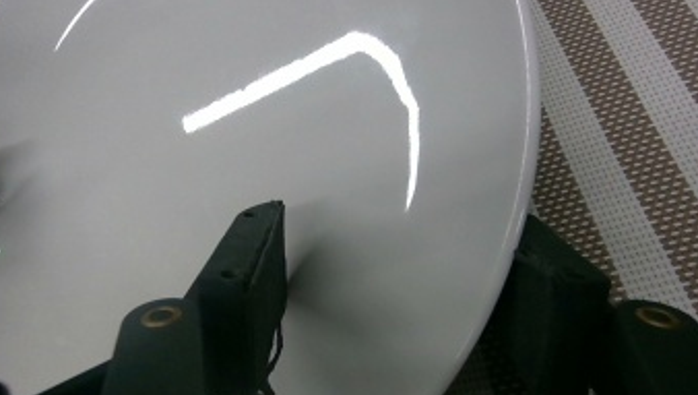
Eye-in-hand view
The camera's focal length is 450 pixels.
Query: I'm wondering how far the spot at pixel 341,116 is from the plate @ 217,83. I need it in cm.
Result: 5.2 cm
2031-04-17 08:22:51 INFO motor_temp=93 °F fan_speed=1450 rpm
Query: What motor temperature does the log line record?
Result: 93 °F
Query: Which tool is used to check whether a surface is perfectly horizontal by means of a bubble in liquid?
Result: A spirit level
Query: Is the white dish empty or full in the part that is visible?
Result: Empty in the visible part
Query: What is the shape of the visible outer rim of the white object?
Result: The visible rim forms a smooth, curved arc.
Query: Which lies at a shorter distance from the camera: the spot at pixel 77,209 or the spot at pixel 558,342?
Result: the spot at pixel 558,342
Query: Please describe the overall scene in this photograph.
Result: A close view shows a glossy white dish with bright reflections on its surface, beside a woven, striped brown and light grey material. Two dark gripper fingers reach in from the bottom of the picture, one in front of the dish and the other near its rim.
